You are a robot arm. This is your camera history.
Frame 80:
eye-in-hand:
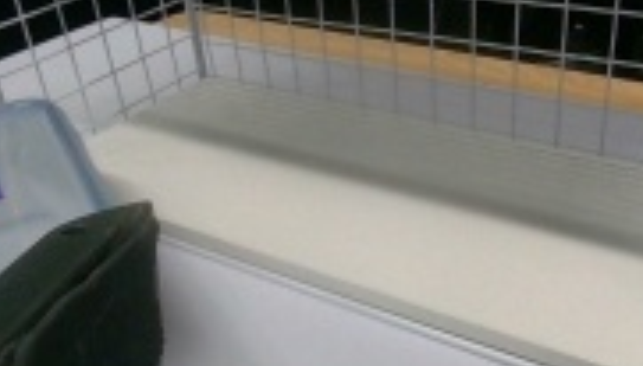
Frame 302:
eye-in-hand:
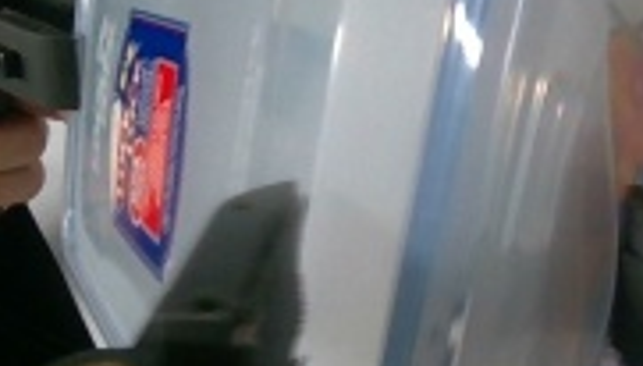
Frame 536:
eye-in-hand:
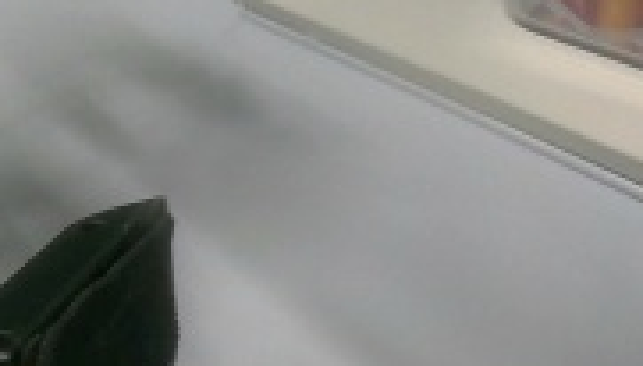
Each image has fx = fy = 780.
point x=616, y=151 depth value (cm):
21
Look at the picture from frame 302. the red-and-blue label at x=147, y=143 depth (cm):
19
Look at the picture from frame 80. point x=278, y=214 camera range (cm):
39
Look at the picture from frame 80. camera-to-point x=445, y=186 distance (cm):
40
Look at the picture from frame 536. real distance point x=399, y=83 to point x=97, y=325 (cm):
21
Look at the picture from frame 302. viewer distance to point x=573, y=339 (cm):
9
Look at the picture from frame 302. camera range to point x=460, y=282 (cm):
8
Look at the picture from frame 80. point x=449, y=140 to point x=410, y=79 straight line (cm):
10
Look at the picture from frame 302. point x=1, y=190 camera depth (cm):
35
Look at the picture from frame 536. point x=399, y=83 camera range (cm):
28
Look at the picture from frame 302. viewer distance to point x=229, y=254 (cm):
8
